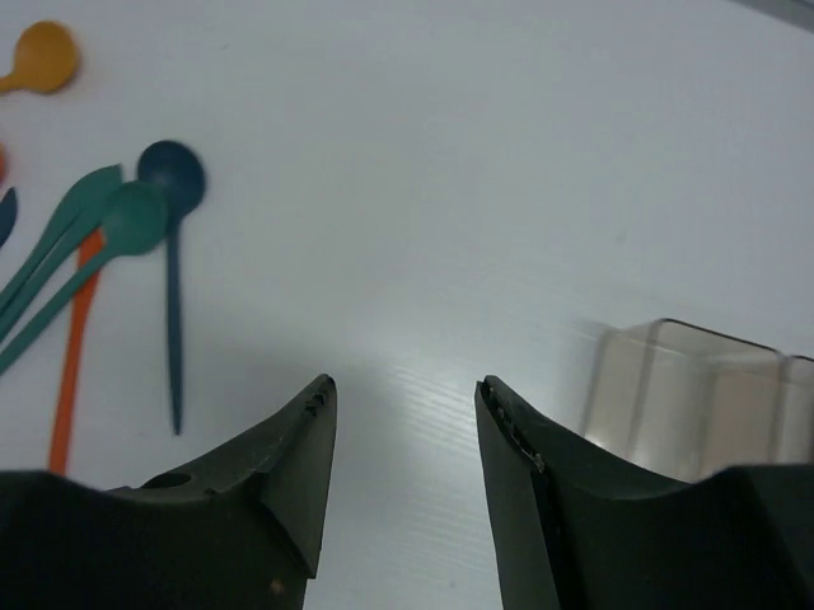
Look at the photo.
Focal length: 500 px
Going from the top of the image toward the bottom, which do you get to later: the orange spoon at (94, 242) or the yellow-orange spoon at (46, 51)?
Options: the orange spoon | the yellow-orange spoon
the orange spoon
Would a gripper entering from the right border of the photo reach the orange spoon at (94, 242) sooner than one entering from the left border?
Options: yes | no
no
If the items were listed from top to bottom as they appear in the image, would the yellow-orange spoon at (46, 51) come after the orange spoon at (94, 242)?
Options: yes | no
no
